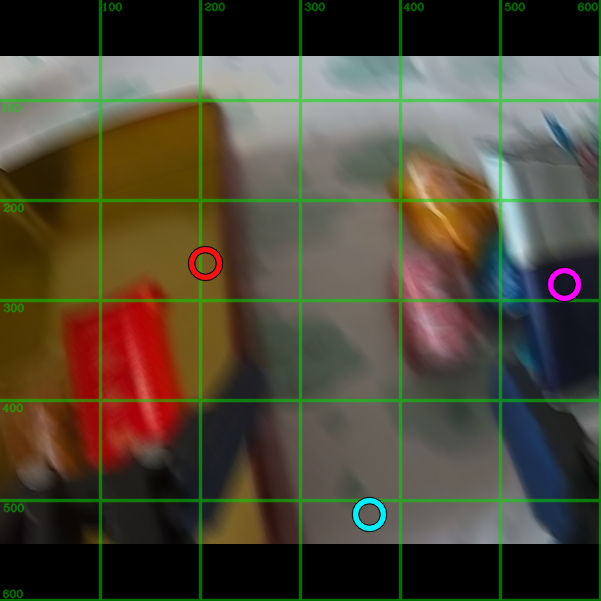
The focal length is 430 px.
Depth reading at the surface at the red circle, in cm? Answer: 22.7 cm
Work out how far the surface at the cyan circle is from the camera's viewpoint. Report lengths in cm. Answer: 16.6 cm
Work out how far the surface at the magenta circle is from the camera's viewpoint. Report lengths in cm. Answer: 15.2 cm
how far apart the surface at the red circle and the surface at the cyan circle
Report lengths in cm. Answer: 14.8 cm
